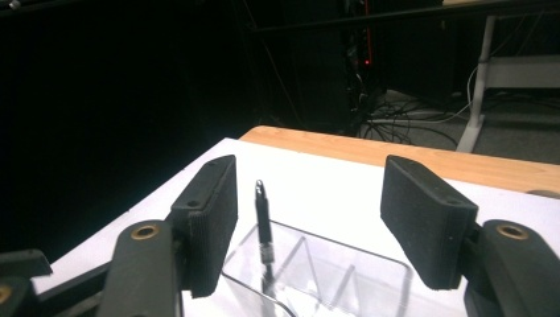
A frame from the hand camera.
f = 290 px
the black pen seen at x=263, y=223 or the surface at x=515, y=38 nearer camera:
black pen seen at x=263, y=223
viewer distance to the surface at x=532, y=77 (centimeters):
131.2
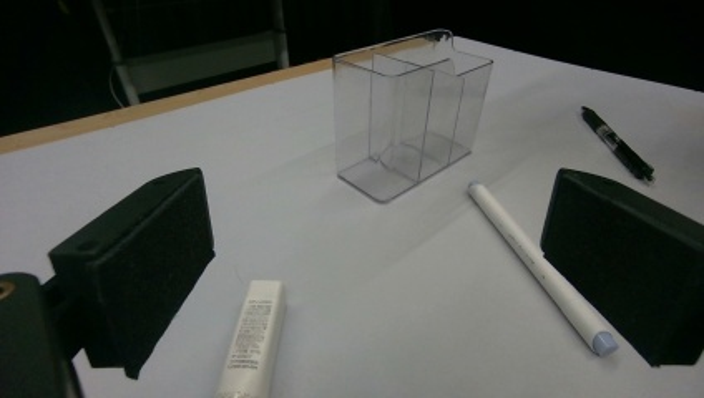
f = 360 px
the tube seen at x=253, y=337 or the surface at x=220, y=155 nearer camera:
tube seen at x=253, y=337
viewer distance to the surface at x=269, y=380 (centimeters):
16.4
